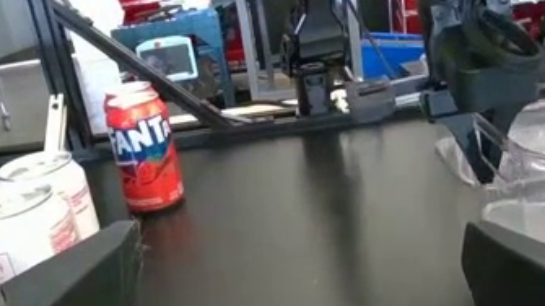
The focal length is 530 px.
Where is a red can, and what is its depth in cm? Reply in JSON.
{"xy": [139, 113], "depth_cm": 53.7}
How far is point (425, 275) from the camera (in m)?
0.395
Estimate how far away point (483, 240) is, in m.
0.099
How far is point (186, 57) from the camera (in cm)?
235.5
